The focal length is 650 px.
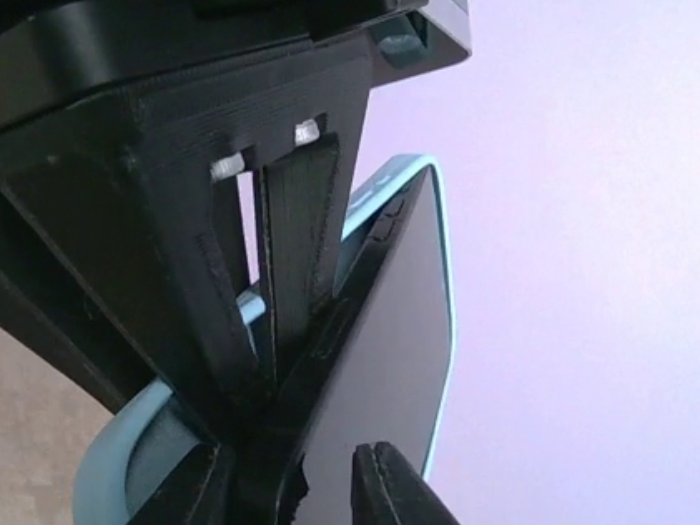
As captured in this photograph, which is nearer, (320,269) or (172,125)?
(172,125)

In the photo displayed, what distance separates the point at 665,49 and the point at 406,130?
0.652ft

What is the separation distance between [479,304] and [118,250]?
1.617ft

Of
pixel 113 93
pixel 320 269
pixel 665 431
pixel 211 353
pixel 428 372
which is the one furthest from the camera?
pixel 665 431

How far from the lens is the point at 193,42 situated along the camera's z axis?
75 mm

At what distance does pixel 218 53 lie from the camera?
7.9 centimetres

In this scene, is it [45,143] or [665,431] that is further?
[665,431]

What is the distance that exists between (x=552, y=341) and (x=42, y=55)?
512mm

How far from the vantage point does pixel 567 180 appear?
0.517 metres

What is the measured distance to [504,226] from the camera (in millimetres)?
537

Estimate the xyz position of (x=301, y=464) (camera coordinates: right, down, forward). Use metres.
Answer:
(-0.007, 0.028, 0.091)

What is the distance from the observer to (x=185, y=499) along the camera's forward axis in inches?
2.85

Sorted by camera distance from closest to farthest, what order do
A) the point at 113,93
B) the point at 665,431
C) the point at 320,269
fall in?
the point at 113,93
the point at 320,269
the point at 665,431

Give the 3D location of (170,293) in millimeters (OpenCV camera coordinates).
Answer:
(-22, 4, 80)

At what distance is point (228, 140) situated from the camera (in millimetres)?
82

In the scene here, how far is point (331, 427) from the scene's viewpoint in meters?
0.104

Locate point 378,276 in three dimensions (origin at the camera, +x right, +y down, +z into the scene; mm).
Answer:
(6, 3, 139)

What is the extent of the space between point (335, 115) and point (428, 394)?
10.7 cm

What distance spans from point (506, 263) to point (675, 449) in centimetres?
18.3

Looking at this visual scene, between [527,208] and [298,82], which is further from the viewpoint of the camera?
[527,208]

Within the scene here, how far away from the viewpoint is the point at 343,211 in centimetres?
11.8

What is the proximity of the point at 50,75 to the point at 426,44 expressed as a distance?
10.8 centimetres

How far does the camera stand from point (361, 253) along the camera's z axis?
0.150 meters
